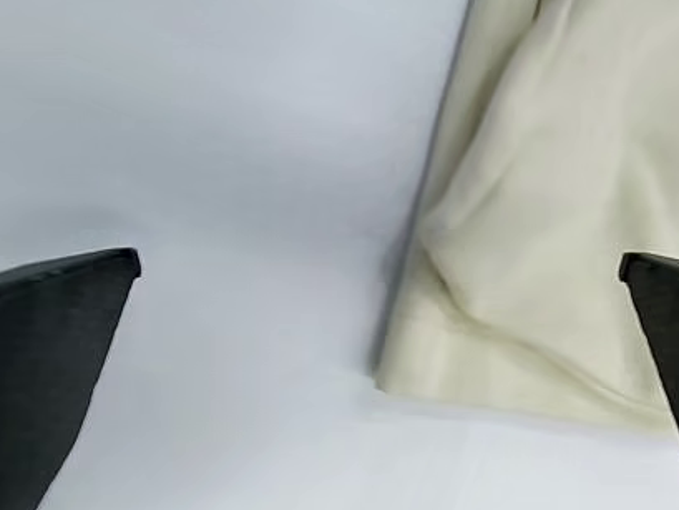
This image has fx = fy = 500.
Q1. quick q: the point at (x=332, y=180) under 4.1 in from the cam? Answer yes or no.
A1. No

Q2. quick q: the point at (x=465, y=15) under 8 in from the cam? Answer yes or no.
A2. Yes

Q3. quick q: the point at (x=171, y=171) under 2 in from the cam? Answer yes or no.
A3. No

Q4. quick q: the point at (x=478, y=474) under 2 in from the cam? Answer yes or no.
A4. No

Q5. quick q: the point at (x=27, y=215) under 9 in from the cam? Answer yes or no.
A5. Yes

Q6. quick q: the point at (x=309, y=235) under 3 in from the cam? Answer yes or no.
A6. No

